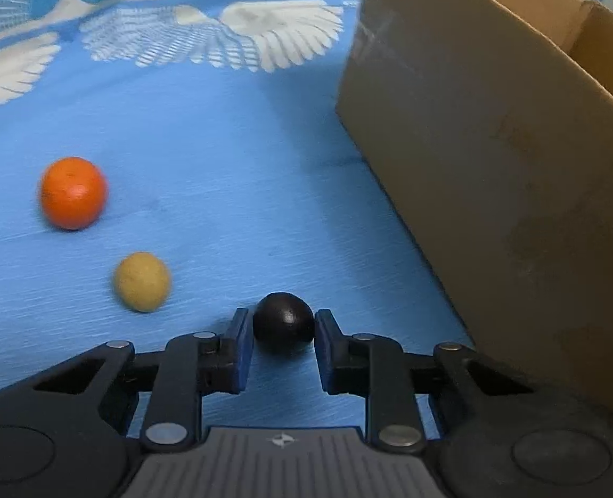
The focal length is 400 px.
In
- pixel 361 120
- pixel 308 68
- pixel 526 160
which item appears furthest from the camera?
pixel 308 68

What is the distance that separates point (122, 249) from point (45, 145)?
109 mm

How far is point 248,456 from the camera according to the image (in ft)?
0.186

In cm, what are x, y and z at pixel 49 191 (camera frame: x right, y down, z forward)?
(-13.1, -2.8, 17.1)

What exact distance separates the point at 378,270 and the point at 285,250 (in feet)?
0.167

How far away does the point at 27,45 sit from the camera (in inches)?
10.90

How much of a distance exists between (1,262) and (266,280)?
148 millimetres

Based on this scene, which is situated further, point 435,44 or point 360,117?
point 360,117

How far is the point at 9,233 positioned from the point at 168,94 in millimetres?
148

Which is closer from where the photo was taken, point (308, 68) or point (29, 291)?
point (29, 291)

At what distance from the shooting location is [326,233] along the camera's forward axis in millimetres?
218

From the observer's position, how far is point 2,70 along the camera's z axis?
264 mm

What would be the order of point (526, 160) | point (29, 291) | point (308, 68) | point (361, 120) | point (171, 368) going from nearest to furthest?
point (171, 368)
point (526, 160)
point (29, 291)
point (361, 120)
point (308, 68)

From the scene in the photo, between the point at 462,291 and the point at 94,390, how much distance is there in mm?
175

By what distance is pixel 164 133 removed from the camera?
0.237 metres

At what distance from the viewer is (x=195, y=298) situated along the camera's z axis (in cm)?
18.3

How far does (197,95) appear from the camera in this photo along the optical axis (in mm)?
261

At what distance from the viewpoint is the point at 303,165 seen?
24.2 cm

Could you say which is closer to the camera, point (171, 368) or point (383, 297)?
point (171, 368)

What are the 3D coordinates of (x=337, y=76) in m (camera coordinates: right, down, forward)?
(0.027, -0.141, 0.304)

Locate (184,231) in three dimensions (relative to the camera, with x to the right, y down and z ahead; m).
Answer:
(-0.065, -0.009, 0.203)

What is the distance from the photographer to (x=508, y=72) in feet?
0.439

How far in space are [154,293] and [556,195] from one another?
0.172 metres
